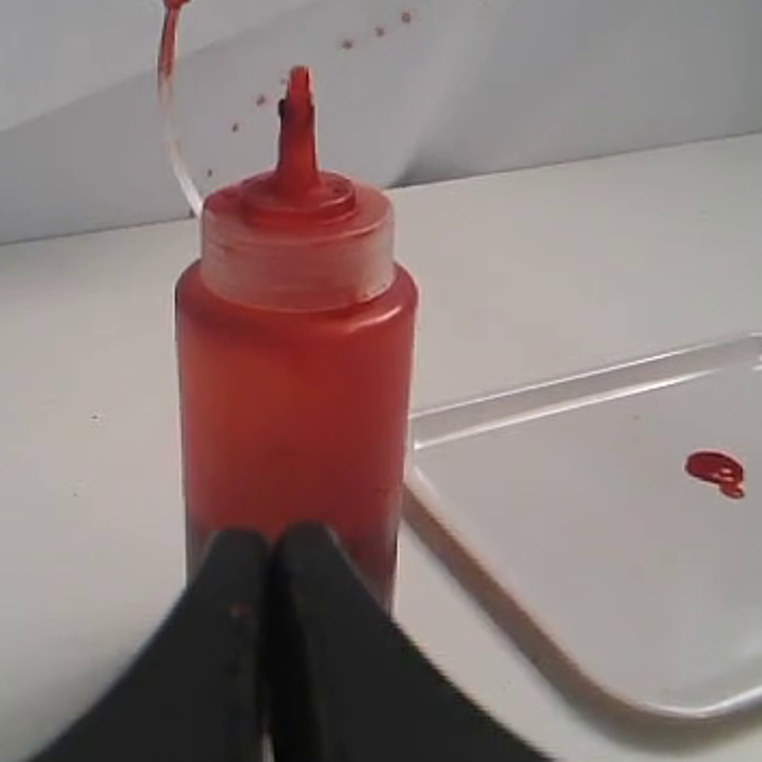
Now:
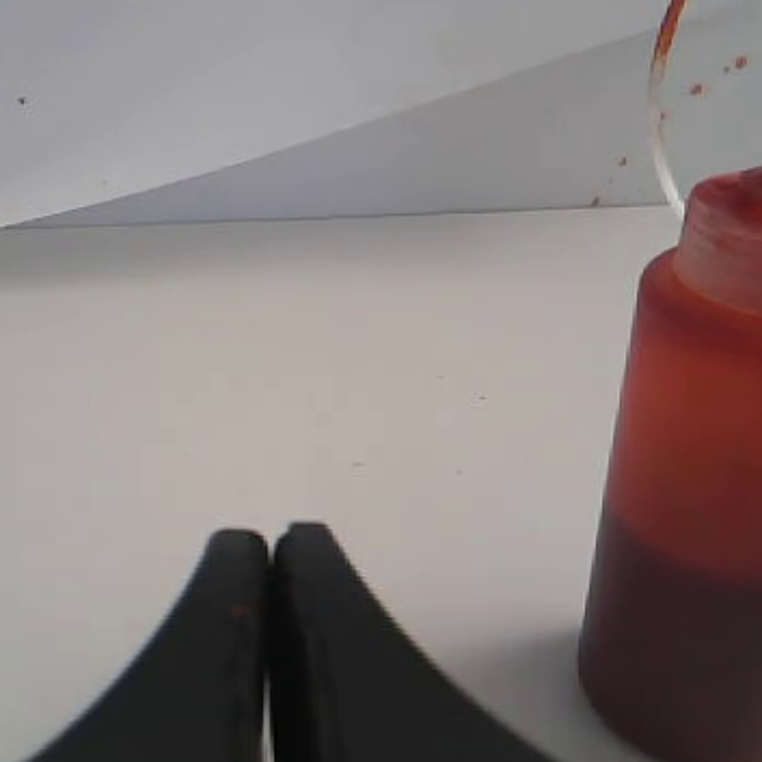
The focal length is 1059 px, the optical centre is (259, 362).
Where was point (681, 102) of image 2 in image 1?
[244, 113]
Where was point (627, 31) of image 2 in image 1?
[186, 49]
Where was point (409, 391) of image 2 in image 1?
[21, 421]
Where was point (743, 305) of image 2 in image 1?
[258, 302]
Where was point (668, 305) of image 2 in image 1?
[199, 311]
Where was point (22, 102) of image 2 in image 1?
out of view
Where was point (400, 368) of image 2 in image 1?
[11, 398]
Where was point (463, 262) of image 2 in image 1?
[68, 283]
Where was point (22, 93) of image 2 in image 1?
out of view
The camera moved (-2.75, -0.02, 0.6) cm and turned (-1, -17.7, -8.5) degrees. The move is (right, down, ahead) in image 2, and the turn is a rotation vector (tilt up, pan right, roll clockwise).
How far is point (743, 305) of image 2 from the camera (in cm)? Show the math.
In image 1: (258, 302)
Lens distortion: small
Corrected for the turn = (258, 302) rotated by (1, 17.7, 8.5) degrees = (606, 306)
Shift in x = 606 − 743 = -137 px
Pixels from centre = 606 − 259 = 347 px
Depth = (focal length × move right − pixels from centre × move ahead) ÷ shift = (1059 × (-2.75) − 347 × 0.6) ÷ (-137) = (-2912.25 − 208.2) ÷ (-137) = -3120.45 ÷ (-137) = 22.8 cm
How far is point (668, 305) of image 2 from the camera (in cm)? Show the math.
In image 1: (199, 311)
Lens distortion: small
Corrected for the turn = (199, 311) rotated by (1, 17.7, 8.5) degrees = (541, 307)
Shift in x = 541 − 668 = -127 px
Pixels from centre = 541 − 259 = 282 px
Depth = (focal length × move right − pixels from centre × move ahead) ÷ shift = (1059 × (-2.75) − 282 × 0.6) ÷ (-127) = (-2912.25 − 169.2) ÷ (-127) = -3081.45 ÷ (-127) = 24.3 cm
